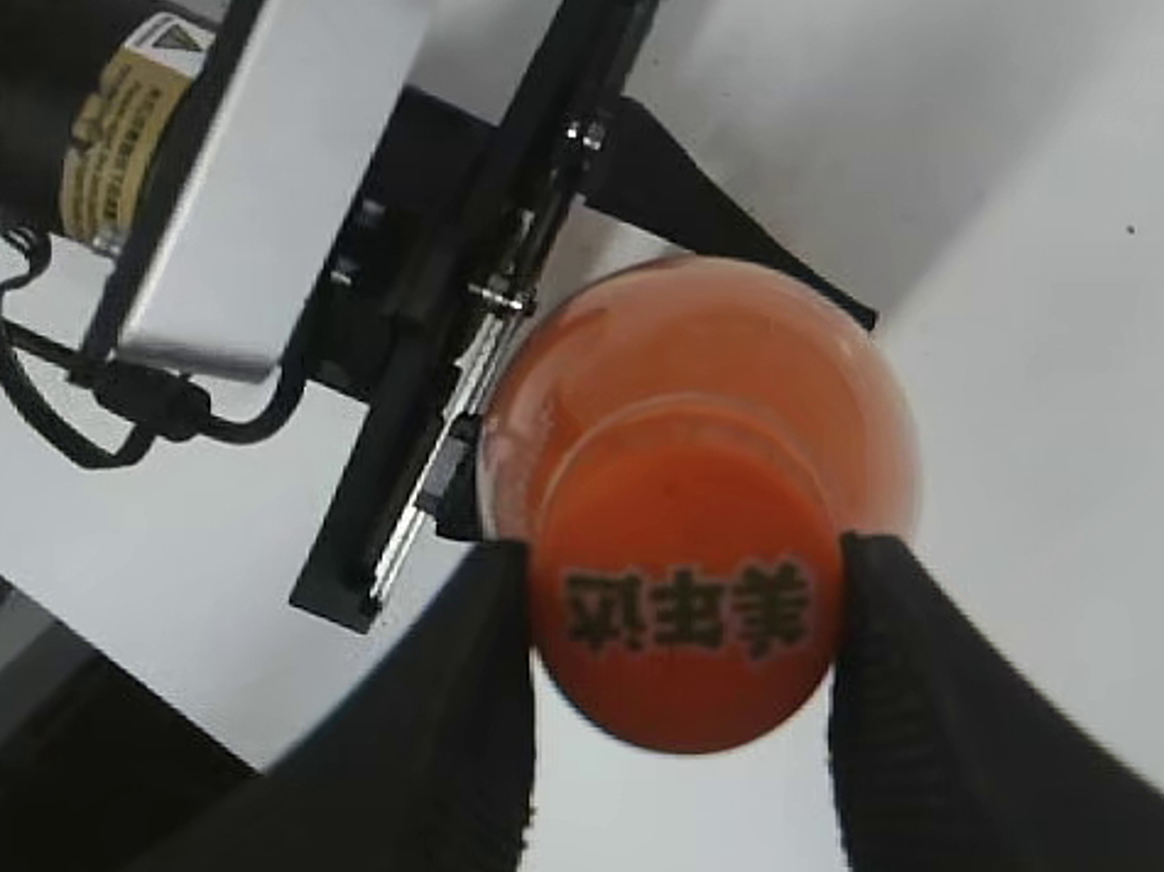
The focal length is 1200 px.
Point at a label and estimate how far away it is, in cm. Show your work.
Pixel: (121, 121)
Opposite edges: (73, 238), (174, 14)
Span in the image = √((174 - 73)² + (238 - 14)²) = 246 px
Real span ≈ 4.9 cm
Distance = focal length · real span / span in the image = 1200 · 4.9 / 246 = 23.9 cm
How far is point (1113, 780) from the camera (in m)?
0.078
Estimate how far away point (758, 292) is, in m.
0.157
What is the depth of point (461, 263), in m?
0.230
